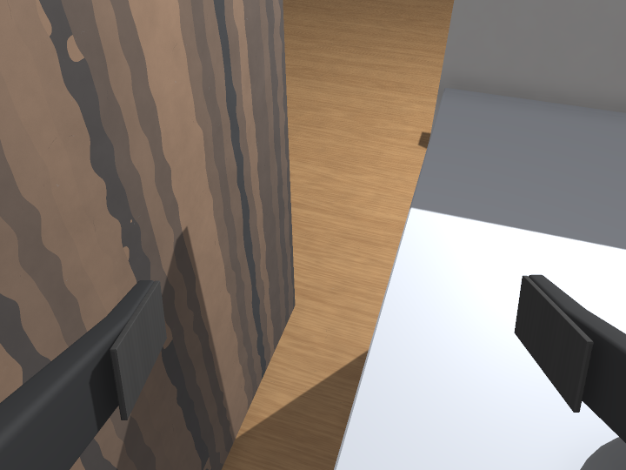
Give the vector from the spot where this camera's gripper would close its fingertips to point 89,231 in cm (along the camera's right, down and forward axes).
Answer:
(-24.9, -2.5, 39.6)

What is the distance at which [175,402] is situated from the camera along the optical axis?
2.793 ft

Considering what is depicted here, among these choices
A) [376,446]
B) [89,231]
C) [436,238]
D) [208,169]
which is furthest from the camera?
[208,169]

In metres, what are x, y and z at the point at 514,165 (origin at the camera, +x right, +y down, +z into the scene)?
(0.293, -0.101, 0.746)

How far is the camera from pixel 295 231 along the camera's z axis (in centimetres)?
176.3

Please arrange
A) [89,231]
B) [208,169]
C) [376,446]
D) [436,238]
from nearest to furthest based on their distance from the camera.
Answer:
1. [376,446]
2. [89,231]
3. [436,238]
4. [208,169]

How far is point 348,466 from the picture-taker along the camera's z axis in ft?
1.403

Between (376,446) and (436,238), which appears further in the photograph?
(436,238)

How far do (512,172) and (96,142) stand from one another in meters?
0.549

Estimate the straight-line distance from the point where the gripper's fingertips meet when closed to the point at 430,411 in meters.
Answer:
0.354

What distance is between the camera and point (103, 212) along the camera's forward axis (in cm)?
56.5

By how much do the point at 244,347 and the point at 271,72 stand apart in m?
0.590

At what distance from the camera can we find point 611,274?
23.12 inches

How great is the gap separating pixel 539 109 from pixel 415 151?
4.131ft

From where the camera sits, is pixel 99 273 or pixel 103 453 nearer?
pixel 99 273

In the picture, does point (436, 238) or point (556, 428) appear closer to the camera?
point (556, 428)

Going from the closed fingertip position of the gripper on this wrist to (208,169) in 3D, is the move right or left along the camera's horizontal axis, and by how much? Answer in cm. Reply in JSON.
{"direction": "left", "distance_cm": 17.0}

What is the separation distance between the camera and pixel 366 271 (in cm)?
162.0

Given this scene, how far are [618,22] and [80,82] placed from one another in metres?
0.763

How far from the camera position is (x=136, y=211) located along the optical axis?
628mm

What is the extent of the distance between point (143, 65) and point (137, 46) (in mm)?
22

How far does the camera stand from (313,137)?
7.235ft

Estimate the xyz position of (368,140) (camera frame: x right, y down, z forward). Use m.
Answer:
(0.235, -0.402, 2.184)

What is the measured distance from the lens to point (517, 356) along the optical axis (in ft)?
1.663

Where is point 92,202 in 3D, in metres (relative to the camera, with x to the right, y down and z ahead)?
(-0.234, -0.035, 0.545)

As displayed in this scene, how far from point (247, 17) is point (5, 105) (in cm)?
48.2
